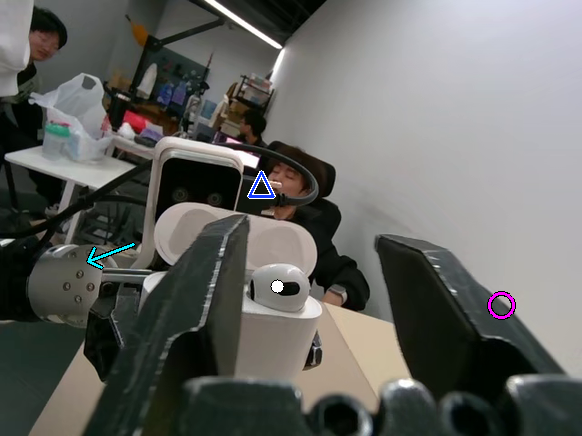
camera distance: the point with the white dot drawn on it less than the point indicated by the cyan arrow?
Yep.
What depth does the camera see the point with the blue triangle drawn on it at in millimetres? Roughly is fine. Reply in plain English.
Around 204 mm.
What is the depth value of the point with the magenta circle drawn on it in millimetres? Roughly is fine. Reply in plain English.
It's 65 mm away.
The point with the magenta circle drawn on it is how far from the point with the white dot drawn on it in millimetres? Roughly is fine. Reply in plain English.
~74 mm
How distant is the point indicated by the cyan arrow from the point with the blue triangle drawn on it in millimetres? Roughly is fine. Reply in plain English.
Around 142 mm, point to point.
